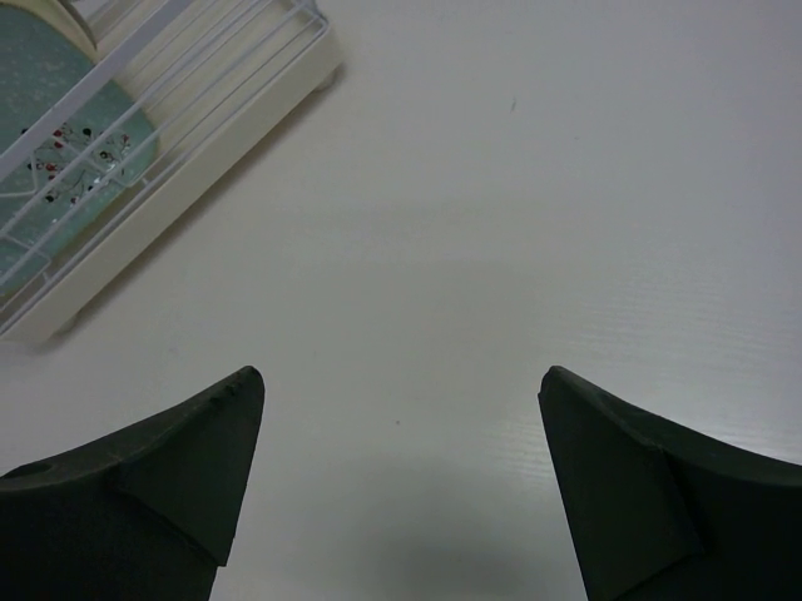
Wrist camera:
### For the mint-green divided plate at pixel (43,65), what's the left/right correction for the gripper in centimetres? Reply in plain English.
Close to 24.2 cm to the left.

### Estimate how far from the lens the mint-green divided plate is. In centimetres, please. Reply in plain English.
Somewhere near 32.9 cm.

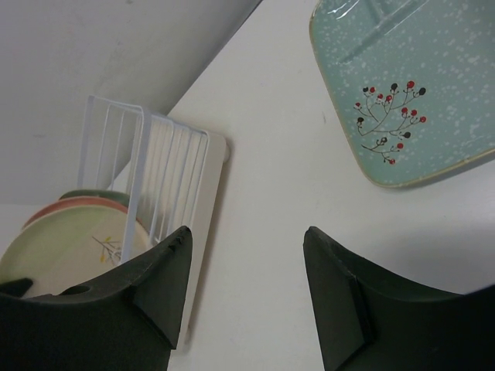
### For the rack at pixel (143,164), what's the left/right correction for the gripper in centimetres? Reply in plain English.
Close to 12.2 cm to the left.

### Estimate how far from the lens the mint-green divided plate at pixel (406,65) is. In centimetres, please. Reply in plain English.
Somewhere near 25.7 cm.

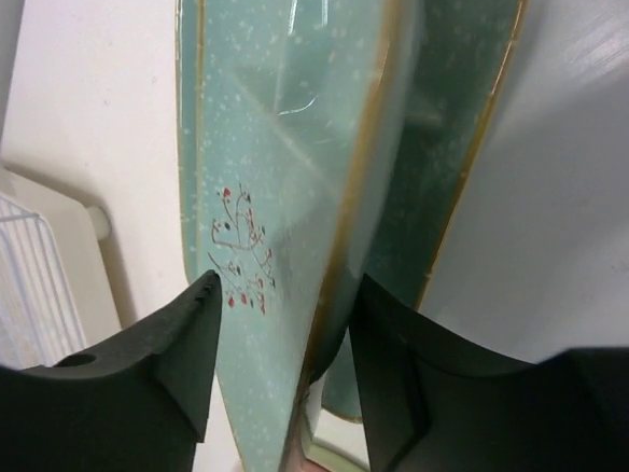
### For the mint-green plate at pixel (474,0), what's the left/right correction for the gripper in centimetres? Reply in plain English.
Close to 5.5 cm to the right.

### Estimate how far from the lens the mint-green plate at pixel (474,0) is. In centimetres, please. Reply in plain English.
Somewhere near 11.9 cm.

